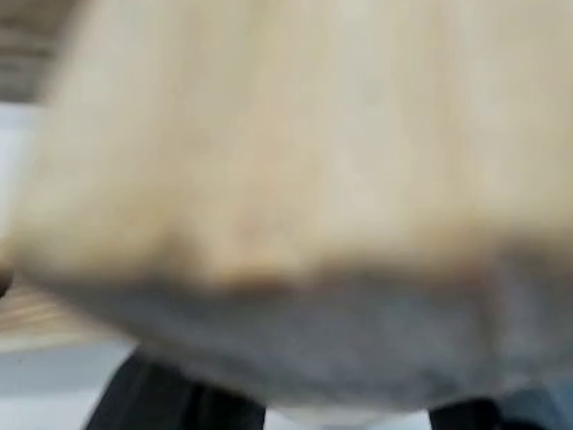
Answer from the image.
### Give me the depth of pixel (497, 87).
1.7 inches

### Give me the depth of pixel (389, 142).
1.6 inches

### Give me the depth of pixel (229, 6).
2.0 inches

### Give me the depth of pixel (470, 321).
1.7 inches

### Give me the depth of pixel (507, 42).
1.7 inches

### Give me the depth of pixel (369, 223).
1.5 inches

